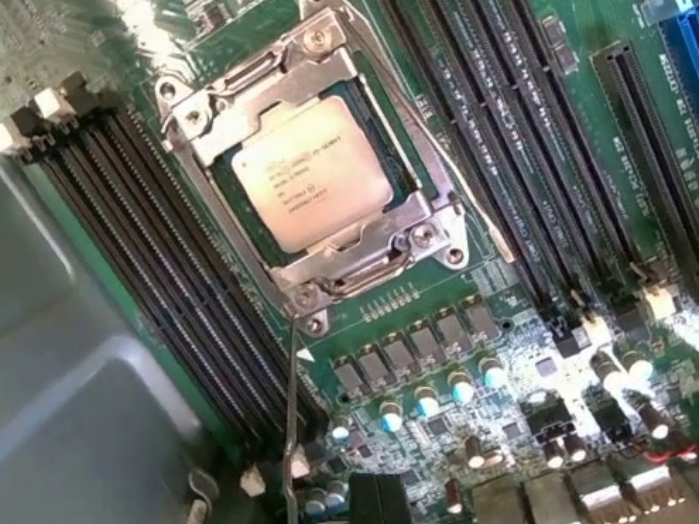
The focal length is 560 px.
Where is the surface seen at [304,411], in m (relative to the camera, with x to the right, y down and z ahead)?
(-0.017, 0.057, 0.211)

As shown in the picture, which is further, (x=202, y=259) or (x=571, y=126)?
(x=202, y=259)

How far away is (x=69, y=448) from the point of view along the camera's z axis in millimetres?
162

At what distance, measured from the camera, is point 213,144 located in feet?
0.588

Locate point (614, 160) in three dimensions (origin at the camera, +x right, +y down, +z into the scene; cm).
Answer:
(8.5, -3.2, 18.0)

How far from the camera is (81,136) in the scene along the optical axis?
18.7 cm

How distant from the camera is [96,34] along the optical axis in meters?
0.180

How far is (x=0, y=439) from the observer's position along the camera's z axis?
14.2cm

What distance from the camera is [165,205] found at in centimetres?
19.4

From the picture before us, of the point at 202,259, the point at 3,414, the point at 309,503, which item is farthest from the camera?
the point at 309,503

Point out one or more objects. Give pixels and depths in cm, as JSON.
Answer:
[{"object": "steel bracket", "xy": [350, 266], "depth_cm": 18.9}, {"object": "green motherboard", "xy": [12, 20], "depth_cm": 18.0}, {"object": "cpu", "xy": [312, 171], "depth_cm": 17.9}]

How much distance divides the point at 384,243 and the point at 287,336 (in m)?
0.054

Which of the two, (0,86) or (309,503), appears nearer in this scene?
(0,86)

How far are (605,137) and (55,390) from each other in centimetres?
18.9

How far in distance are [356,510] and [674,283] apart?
136mm

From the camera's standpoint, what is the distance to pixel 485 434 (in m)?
0.213

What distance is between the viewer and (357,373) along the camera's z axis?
20.1cm

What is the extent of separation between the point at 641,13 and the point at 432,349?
12.3 centimetres
